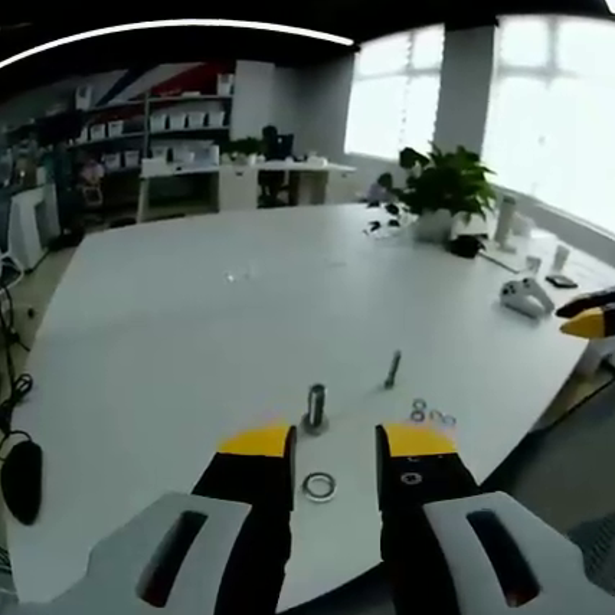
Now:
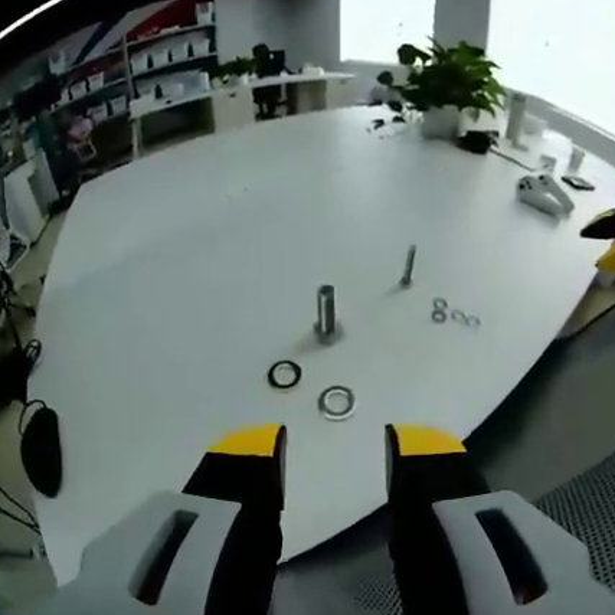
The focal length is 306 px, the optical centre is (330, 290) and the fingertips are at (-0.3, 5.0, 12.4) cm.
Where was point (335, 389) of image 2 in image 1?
[318, 475]
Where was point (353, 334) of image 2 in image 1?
[338, 427]
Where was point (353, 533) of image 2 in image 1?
[337, 596]
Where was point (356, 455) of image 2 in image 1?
[338, 531]
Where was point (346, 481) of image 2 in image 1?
[331, 551]
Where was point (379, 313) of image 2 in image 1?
[363, 410]
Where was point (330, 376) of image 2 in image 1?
[314, 463]
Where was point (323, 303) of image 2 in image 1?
[313, 399]
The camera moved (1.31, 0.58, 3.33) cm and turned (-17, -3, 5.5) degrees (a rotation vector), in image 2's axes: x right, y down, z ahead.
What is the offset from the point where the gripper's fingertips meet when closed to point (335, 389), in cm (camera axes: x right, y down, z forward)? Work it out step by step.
Match in image 1: (318, 475)
Lens distortion: too large to triangulate
Estimated depth ≈ 29.2 cm
Right of the camera ≈ 0.5 cm
Down from the camera ≈ 9.8 cm
Offset = (right, down, depth) - fingertips = (0.5, 9.8, 29.2) - (-0.3, 5.0, 12.4) = (0.8, 4.8, 16.8) cm
Between the fingers? no
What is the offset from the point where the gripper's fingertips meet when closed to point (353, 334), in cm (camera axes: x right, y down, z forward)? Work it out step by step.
Match in image 1: (338, 427)
Lens distortion: small
Without the rotation = (338, 427) rotated by (17, 3, -5.5) degrees = (361, 327)
Disparity in x = 361 - 353 = 8 px, too small to triangulate
Estimated depth ≈ 33.9 cm
Right of the camera = (x - centre x) × depth / focal length = (353 - 330) × 33.9 / 306 = 2.5 cm
Down from the camera = (y - centre y) × depth / focal length = (334 - 290) × 33.9 / 306 = 4.9 cm
Offset = (right, down, depth) - fingertips = (2.5, 4.9, 33.9) - (-0.3, 5.0, 12.4) = (2.8, -0.1, 21.5) cm
Between the fingers? no
